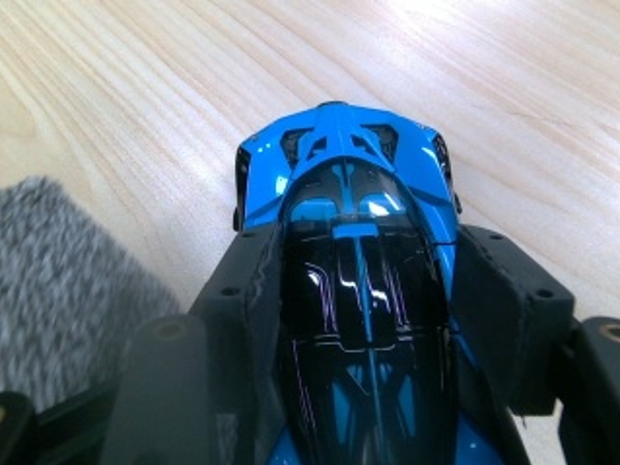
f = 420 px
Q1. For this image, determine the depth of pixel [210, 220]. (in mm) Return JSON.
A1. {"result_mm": 148}

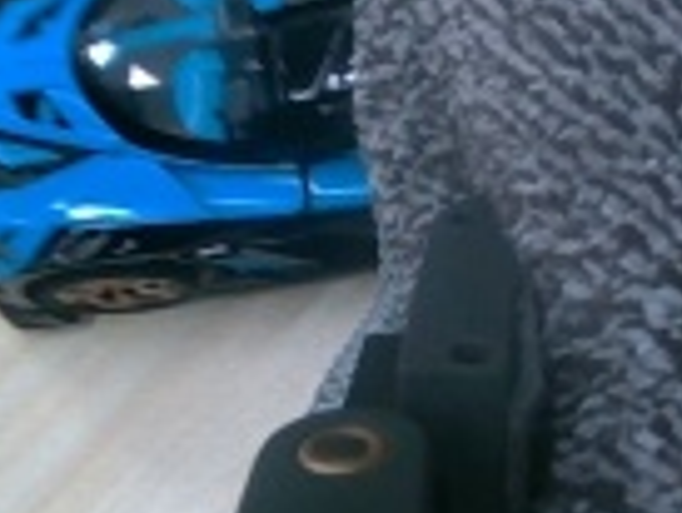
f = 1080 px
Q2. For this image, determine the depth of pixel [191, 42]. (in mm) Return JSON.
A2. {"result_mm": 154}

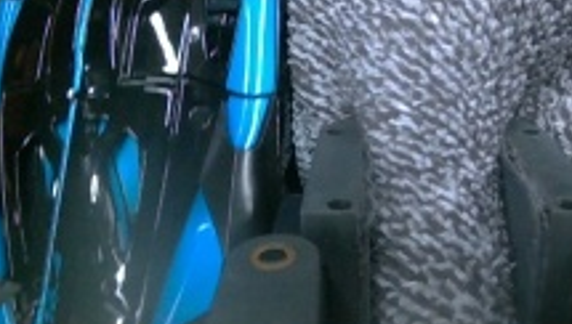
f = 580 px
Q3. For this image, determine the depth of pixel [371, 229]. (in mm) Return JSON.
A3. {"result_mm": 73}

